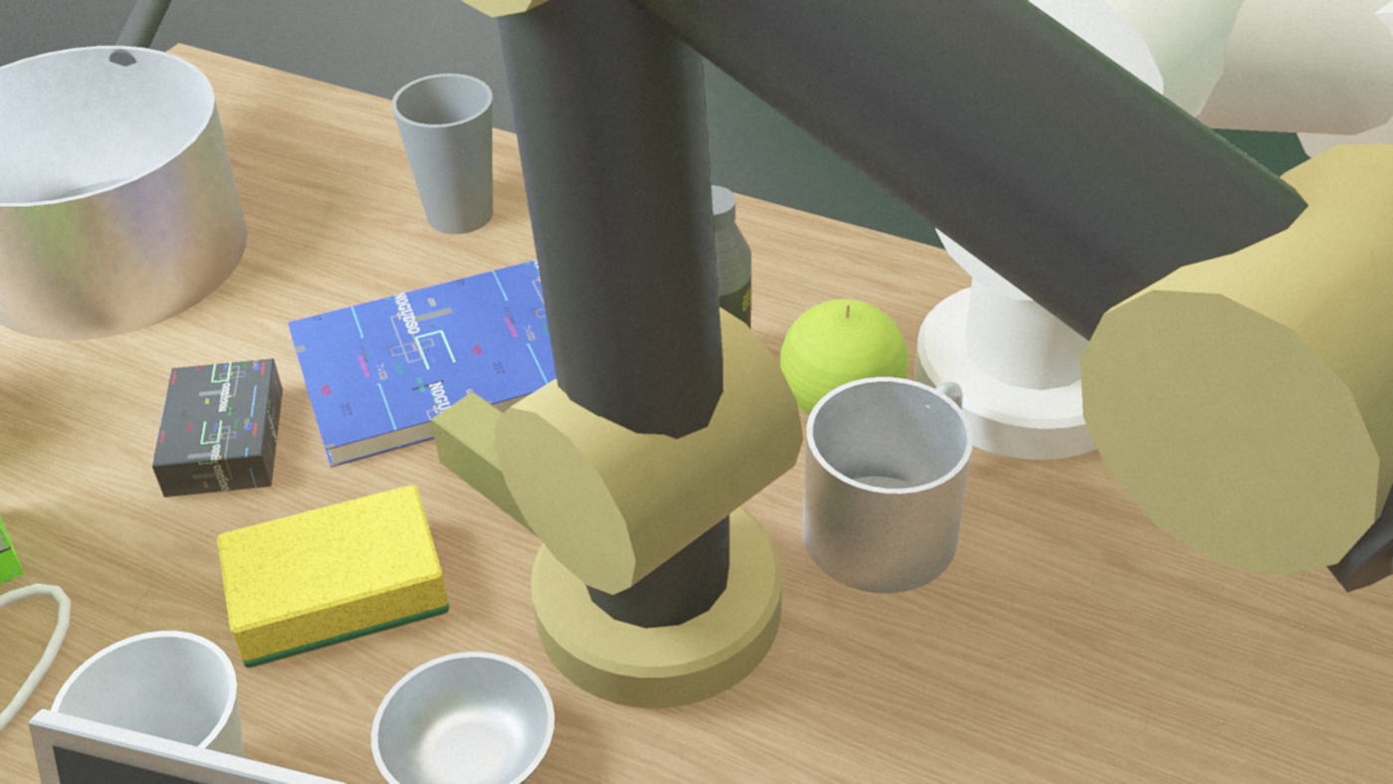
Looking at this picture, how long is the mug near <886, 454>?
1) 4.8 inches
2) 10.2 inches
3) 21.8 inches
1) 4.8 inches
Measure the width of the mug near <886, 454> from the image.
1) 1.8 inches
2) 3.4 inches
2) 3.4 inches
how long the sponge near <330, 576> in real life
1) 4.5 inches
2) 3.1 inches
1) 4.5 inches
